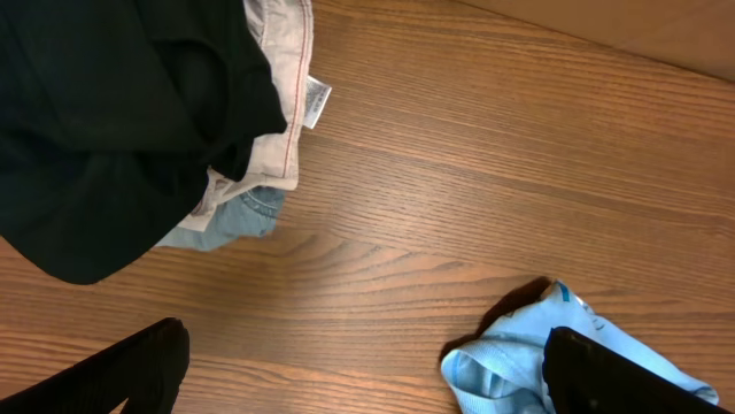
black garment (x, y): (105,128)
range to the surface at (605,45): 39.5 centimeters
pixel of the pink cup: can't see any pink cup
